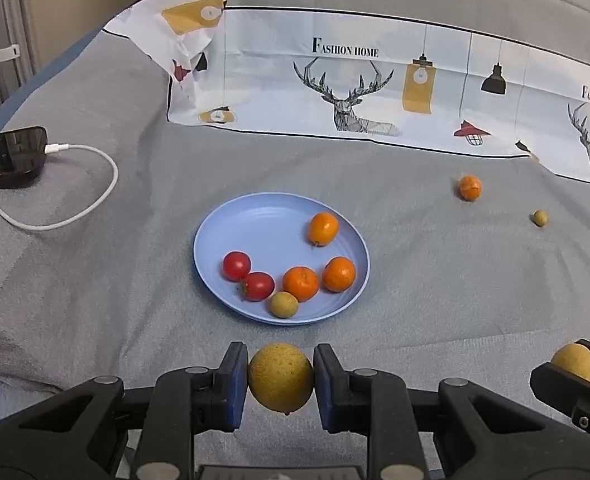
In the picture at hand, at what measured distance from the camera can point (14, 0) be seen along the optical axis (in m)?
0.70

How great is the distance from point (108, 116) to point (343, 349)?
0.36 meters

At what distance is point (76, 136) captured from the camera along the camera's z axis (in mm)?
372

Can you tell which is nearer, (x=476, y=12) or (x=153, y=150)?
(x=153, y=150)

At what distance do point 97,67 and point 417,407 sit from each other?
535mm

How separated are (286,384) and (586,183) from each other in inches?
34.17

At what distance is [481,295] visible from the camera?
474mm

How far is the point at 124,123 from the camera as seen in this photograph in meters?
0.44

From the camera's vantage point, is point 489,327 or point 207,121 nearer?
point 489,327

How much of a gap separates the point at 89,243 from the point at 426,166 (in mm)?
527

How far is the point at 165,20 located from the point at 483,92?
62.6cm

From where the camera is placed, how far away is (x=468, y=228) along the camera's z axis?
563 mm

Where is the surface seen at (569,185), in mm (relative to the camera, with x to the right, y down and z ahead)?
(539, -110, 684)

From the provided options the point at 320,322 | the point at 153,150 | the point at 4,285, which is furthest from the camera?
the point at 153,150

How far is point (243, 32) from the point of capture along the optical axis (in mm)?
696

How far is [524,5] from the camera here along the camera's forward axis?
25.49 inches

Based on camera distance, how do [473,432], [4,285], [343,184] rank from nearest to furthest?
[473,432], [4,285], [343,184]

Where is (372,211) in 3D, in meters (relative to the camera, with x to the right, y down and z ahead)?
(0.107, -0.040, 0.566)

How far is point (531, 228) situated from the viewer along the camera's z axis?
1.905ft

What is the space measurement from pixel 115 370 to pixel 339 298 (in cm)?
24.1

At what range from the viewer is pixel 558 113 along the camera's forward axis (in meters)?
0.76

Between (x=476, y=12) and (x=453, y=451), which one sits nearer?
(x=453, y=451)

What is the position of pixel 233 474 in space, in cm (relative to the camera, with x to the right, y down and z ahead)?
(-1.0, 3.8, 5.9)
